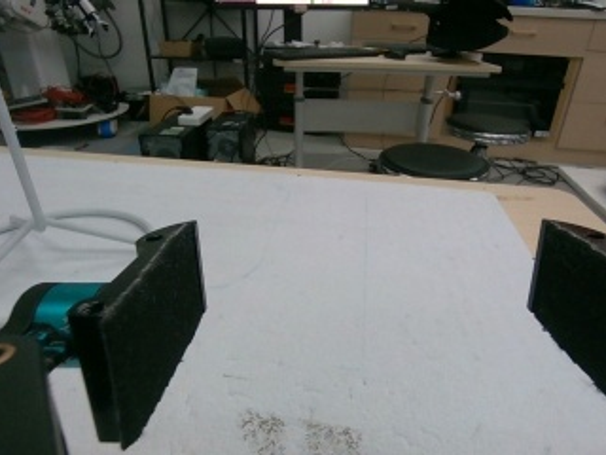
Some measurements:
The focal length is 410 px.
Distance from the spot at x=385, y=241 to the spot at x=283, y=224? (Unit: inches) 3.3 inches.
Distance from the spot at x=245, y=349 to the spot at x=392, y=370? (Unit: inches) 3.0 inches.
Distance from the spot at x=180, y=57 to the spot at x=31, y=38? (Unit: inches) 35.6 inches.
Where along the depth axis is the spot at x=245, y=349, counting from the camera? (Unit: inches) 8.4 inches.
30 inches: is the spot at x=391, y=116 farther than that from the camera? Yes.
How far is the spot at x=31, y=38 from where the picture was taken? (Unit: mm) 2593 millimeters.
